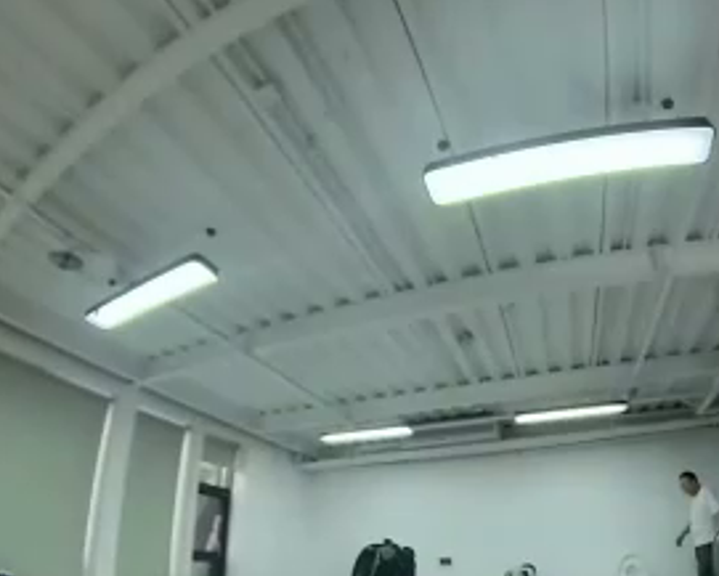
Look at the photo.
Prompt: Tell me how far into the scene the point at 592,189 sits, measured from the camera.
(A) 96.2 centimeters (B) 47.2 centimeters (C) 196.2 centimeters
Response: C

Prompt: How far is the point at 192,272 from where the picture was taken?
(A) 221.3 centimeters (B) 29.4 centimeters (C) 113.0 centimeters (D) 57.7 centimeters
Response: A

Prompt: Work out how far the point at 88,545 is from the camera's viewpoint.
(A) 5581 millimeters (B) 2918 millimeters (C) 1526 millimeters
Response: B

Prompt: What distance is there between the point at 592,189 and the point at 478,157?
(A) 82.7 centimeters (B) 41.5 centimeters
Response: A

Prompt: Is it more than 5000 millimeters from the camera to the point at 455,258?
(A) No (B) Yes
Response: A

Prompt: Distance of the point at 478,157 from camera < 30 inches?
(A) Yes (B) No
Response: B

